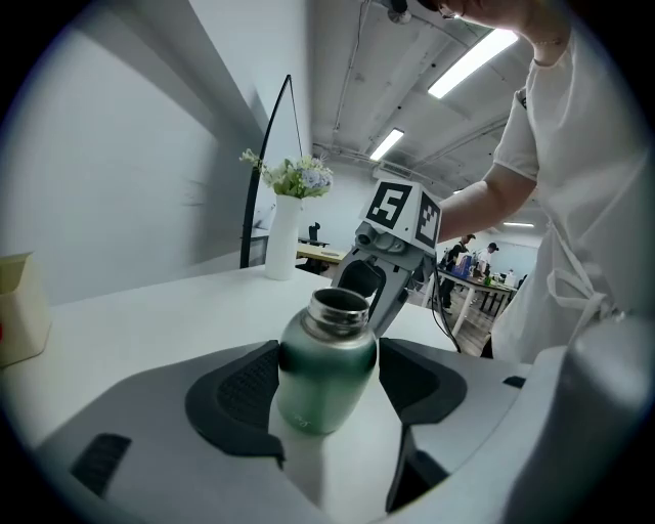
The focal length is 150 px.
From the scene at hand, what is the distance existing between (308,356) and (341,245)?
4976 millimetres

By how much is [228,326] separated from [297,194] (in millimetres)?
351

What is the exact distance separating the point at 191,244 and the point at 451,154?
193.12 inches

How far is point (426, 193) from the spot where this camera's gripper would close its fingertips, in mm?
161

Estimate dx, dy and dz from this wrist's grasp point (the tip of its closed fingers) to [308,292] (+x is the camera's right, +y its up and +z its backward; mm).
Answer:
(-59, -28, -301)

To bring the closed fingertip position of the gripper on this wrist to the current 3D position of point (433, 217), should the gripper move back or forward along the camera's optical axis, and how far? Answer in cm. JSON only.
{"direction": "forward", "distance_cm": 4.3}

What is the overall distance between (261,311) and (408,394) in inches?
10.92

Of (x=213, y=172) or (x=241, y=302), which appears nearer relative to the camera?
(x=241, y=302)

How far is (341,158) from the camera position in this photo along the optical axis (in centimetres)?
427.2

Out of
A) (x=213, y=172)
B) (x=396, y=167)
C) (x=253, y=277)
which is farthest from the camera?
(x=396, y=167)

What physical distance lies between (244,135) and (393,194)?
1.186 m

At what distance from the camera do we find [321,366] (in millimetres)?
67

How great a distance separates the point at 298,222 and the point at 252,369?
16.89 inches

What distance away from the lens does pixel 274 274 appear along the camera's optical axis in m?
0.442

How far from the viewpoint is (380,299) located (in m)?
0.171

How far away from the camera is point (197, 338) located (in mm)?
166

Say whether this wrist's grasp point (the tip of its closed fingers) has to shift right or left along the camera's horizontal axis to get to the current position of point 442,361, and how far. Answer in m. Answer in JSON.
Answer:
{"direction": "right", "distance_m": 0.039}

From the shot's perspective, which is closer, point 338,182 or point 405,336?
point 405,336

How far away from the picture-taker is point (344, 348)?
70 millimetres

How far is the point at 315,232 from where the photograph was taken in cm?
419.2

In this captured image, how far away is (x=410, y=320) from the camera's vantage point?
0.348m

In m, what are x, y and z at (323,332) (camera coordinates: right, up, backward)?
(-0.002, -0.035, -0.074)

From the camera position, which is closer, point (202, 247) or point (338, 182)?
point (202, 247)

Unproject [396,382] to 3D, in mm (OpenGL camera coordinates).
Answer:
(36, -63, -65)

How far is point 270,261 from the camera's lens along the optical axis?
0.441 metres

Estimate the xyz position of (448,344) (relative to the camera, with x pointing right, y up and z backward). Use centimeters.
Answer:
(25.7, -17.4, -25.4)

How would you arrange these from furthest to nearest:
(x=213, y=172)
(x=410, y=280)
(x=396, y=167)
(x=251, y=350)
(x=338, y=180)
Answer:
1. (x=338, y=180)
2. (x=396, y=167)
3. (x=213, y=172)
4. (x=410, y=280)
5. (x=251, y=350)
